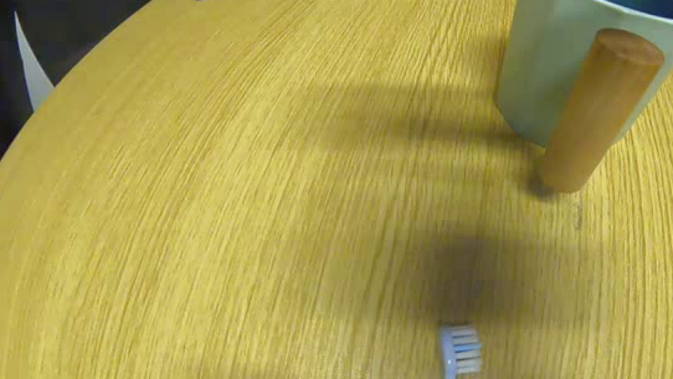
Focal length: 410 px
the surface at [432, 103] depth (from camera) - 21 centimetres
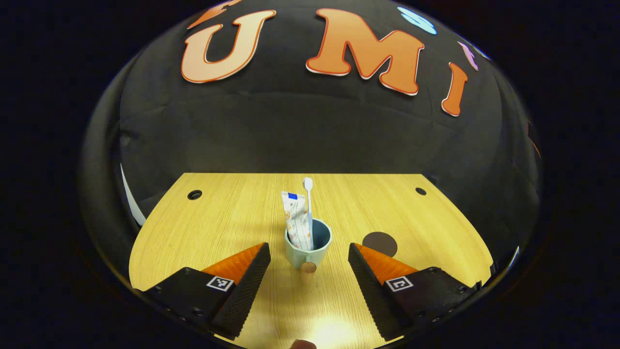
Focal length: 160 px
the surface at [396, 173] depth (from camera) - 66 centimetres
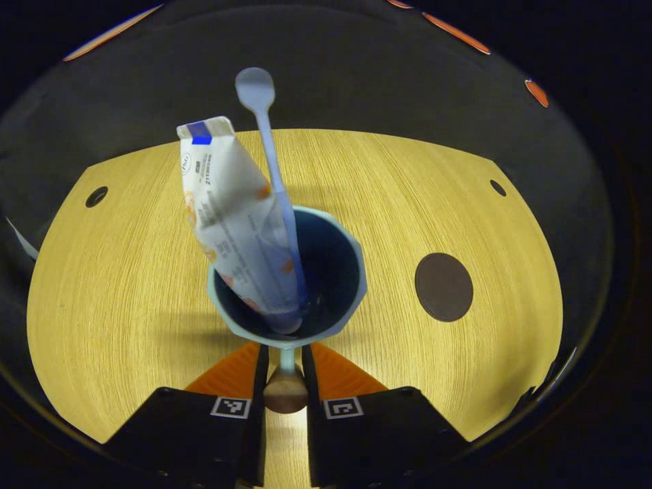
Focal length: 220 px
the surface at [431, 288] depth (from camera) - 25 centimetres
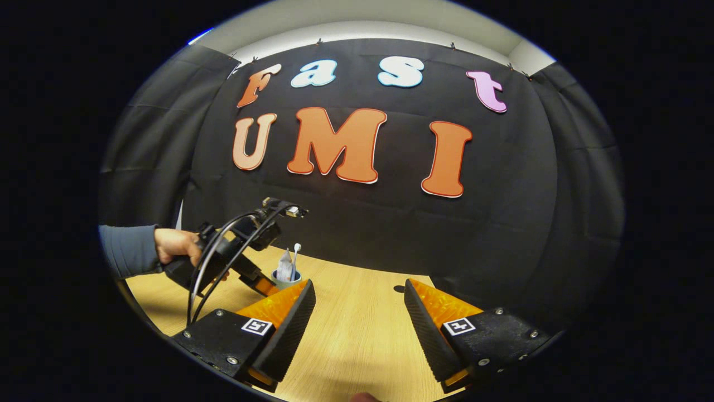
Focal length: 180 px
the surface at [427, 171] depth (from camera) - 55 centimetres
